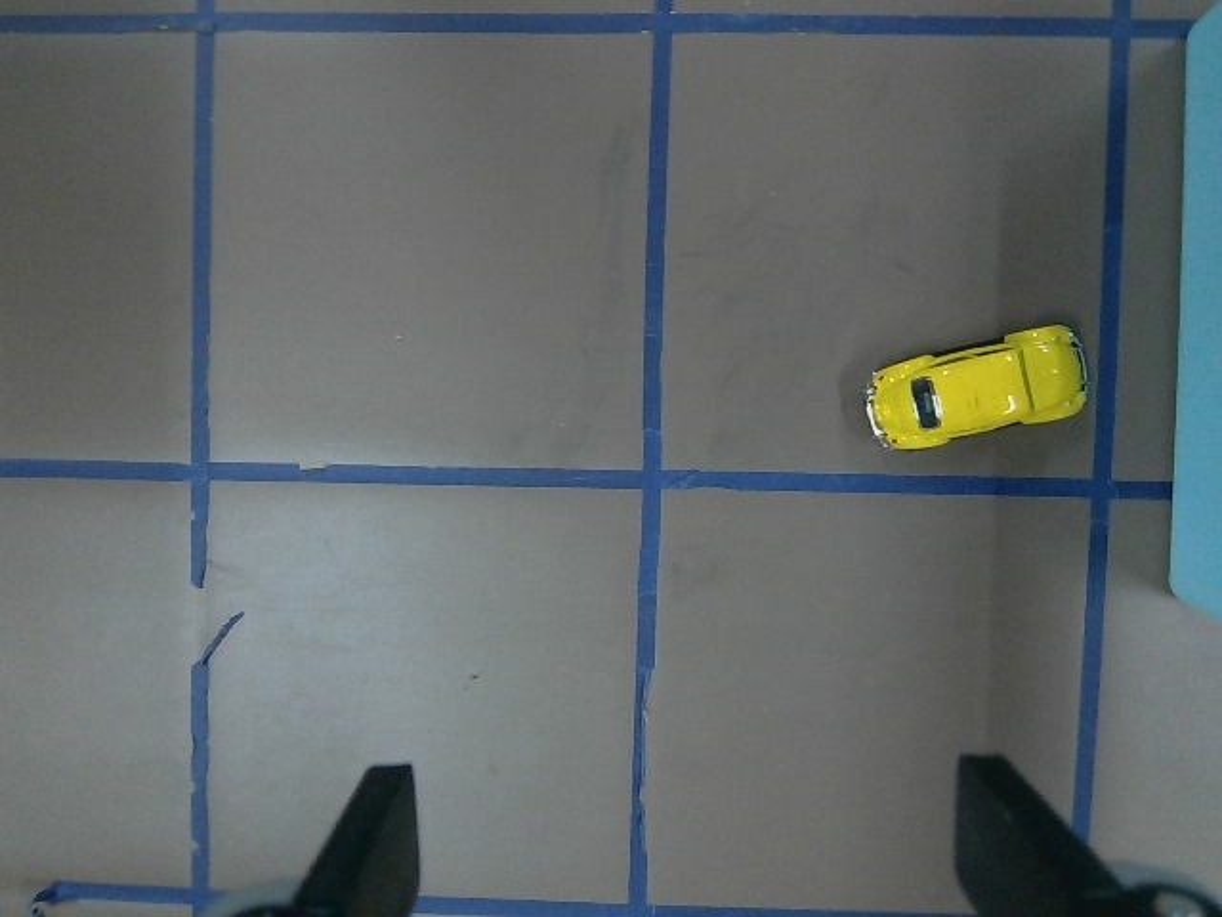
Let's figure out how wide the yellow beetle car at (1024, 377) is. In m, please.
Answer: 0.042 metres
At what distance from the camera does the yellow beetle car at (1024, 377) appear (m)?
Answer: 0.436 metres
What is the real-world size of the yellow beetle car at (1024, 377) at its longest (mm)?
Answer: 112 millimetres
